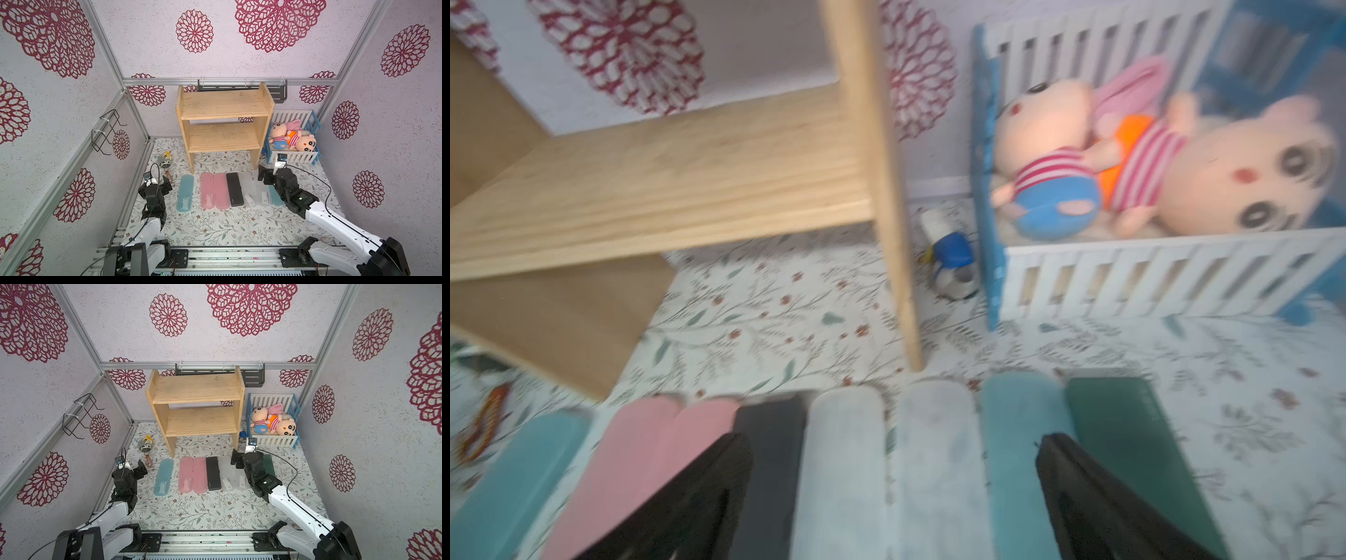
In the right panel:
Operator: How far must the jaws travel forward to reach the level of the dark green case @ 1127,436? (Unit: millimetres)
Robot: around 112 millimetres
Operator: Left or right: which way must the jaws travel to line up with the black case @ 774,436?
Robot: left
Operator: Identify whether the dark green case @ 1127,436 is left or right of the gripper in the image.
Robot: right
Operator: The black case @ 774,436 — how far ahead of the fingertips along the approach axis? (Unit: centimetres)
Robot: around 14.1 centimetres
